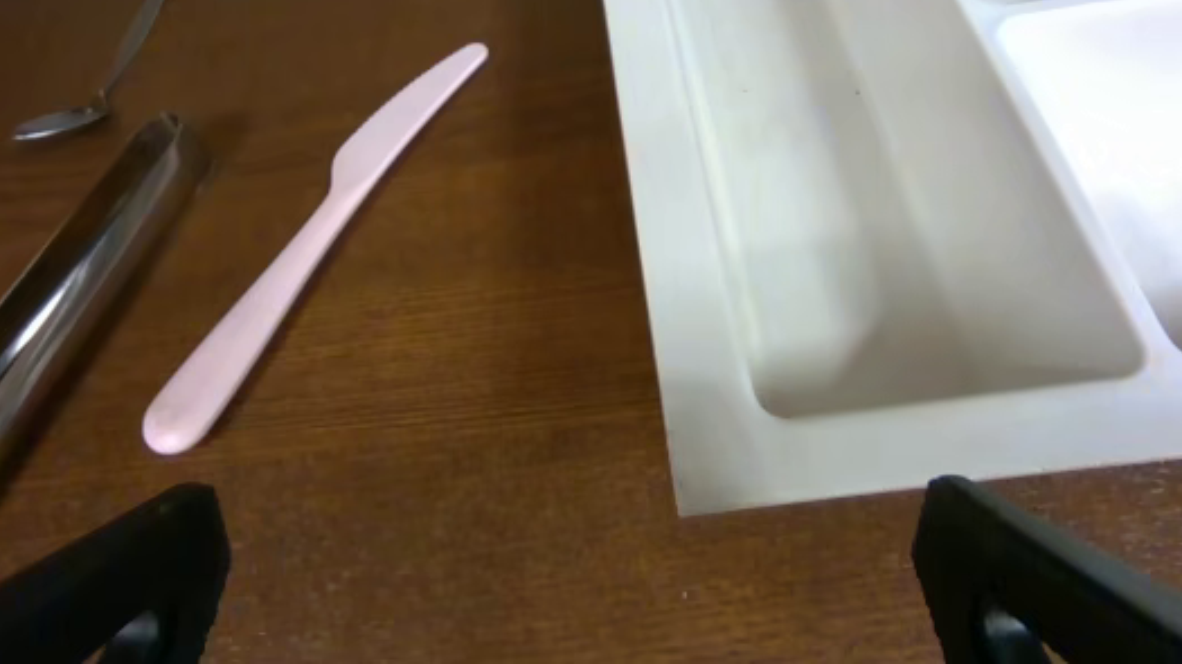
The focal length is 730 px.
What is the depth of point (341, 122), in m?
0.273
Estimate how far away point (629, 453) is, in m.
0.193
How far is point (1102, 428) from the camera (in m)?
0.139
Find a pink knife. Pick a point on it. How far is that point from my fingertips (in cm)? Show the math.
Where the fingertips would meet: pixel (570, 519), depth ≈ 9.5 cm
Pink knife: pixel (181, 415), depth ≈ 21.5 cm
Forward = object depth - fingertip depth = 21.5 - 9.5 = 12.0 cm
Right of the fingertips ≈ -11.6 cm
Down from the fingertips ≈ 1.2 cm
Total distance = √(forward² + right² + down²) = √(12.0² + (-11.6)² + 1.2²) = 16.7 cm
